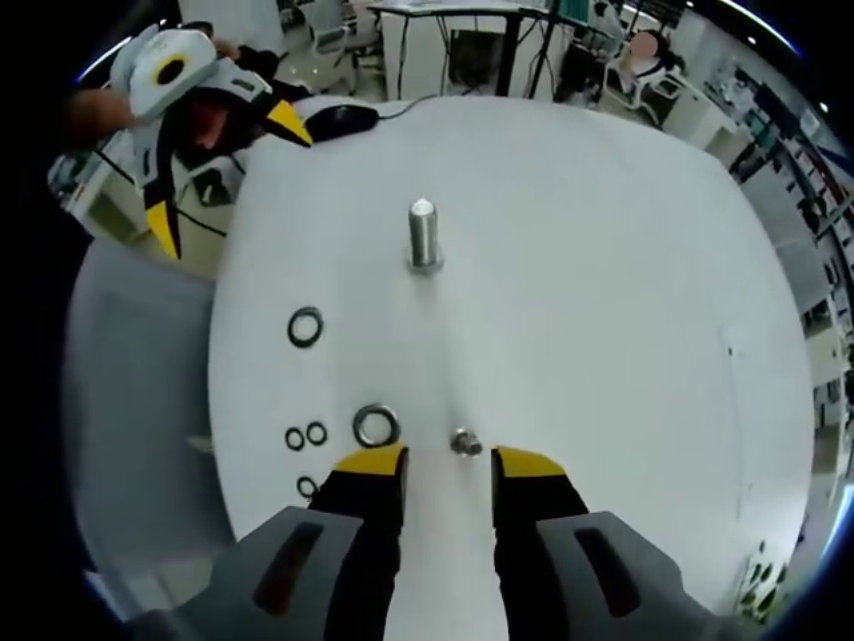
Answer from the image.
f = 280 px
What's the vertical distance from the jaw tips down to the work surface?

about 0.070m

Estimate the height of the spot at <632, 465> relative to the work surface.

about 0.000m

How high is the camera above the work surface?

about 0.208m

